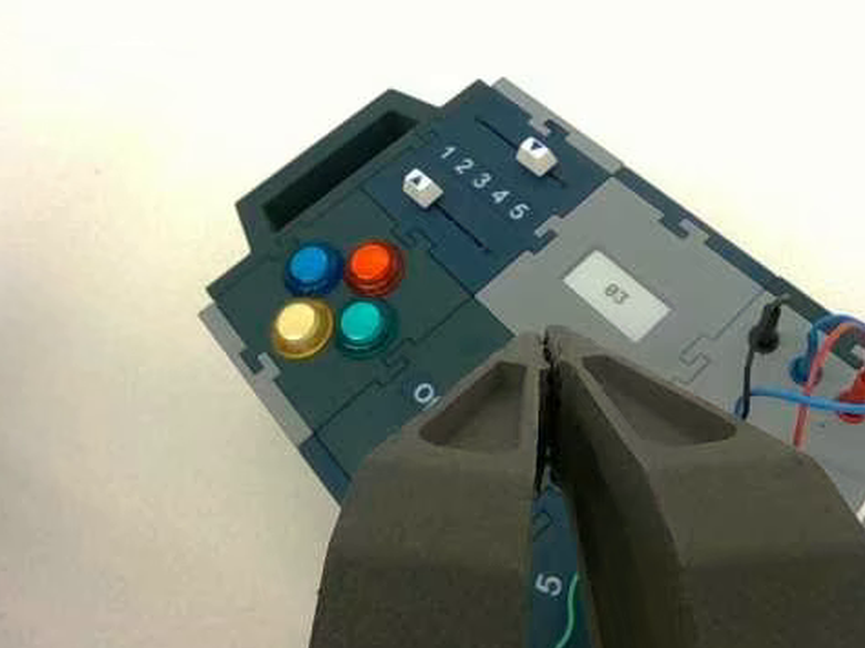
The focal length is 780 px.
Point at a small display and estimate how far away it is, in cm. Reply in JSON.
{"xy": [615, 296], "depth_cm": 37.3}
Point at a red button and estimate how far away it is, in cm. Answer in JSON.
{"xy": [375, 265], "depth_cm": 39.4}
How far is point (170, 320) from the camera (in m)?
0.513
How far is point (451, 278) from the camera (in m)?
0.392
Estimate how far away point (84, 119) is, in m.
0.636
